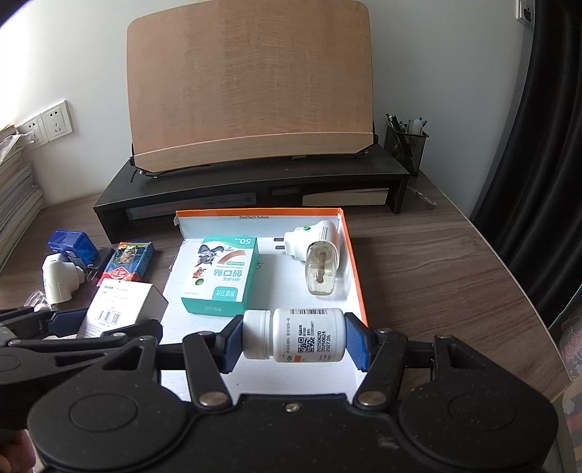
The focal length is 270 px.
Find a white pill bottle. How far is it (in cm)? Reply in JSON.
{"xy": [291, 336], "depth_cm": 12.5}
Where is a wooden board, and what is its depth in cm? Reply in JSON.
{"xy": [217, 69], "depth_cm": 32.1}
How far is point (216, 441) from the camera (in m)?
0.043
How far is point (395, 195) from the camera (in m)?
0.408
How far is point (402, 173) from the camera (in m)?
0.377
